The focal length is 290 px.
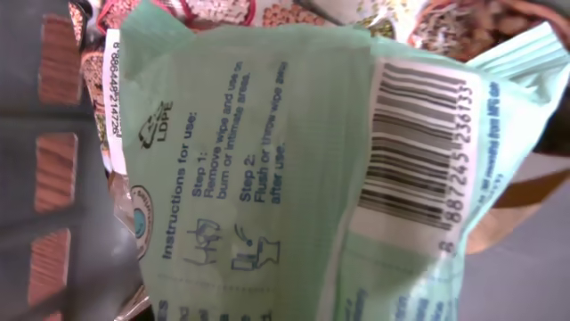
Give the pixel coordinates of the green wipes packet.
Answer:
(267,160)

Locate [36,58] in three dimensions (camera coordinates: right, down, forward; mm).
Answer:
(-70, -29, 80)

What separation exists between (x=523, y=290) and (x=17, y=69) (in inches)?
6.48

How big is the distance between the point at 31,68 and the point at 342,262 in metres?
0.10

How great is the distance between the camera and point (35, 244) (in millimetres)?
95

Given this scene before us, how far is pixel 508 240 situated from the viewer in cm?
9.2

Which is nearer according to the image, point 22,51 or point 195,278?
point 195,278

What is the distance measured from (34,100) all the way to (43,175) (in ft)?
0.08

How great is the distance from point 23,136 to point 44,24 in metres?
0.03

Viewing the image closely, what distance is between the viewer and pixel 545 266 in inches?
3.58

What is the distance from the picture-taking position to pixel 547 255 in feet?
0.30

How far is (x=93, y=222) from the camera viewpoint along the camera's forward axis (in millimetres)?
111

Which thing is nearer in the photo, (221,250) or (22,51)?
(221,250)

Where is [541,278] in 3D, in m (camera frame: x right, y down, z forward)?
(0.082, 0.037, 0.092)

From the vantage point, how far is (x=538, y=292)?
0.304 ft

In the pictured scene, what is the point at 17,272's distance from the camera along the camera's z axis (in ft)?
0.30

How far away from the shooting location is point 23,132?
8.3 centimetres
